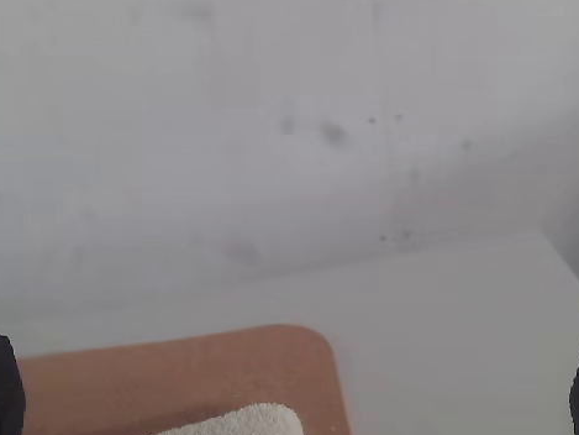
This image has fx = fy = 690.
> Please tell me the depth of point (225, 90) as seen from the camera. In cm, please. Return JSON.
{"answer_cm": 61}
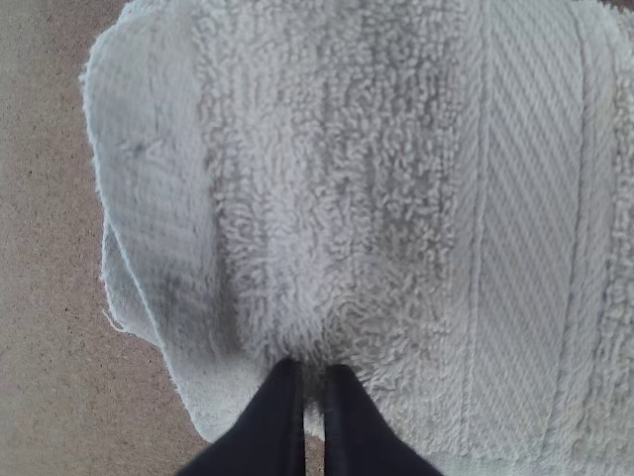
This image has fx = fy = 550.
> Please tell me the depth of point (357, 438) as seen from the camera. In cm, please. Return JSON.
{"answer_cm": 6}
